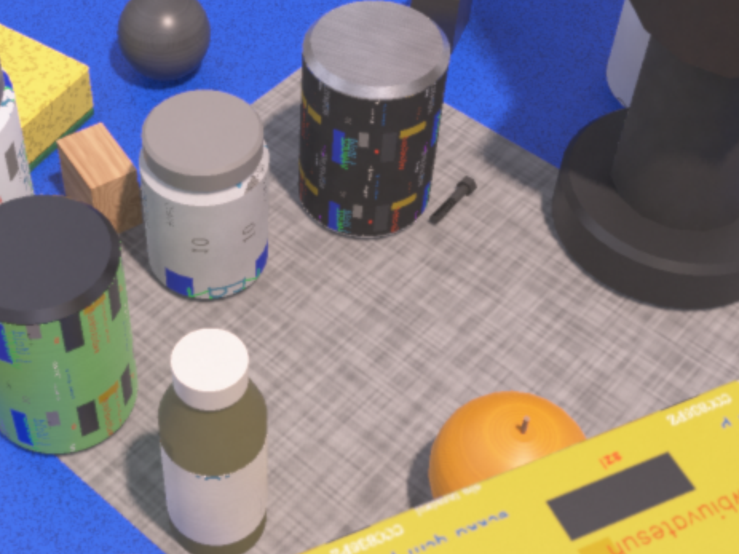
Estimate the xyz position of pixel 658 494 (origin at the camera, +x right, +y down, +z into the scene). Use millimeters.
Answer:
(62, 47, 287)

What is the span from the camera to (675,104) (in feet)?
2.038

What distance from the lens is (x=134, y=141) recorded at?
0.743 m

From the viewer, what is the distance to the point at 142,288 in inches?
26.48

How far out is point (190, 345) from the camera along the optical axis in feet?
1.638

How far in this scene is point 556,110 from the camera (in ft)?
2.559

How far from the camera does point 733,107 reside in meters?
0.610

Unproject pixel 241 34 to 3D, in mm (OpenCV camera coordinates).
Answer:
(-81, -154, 809)

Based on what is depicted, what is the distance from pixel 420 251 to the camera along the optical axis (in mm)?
701

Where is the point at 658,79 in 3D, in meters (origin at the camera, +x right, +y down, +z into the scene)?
(0.136, -0.094, 0.623)

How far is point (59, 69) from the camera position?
2.369 ft

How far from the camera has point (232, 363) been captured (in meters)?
0.495
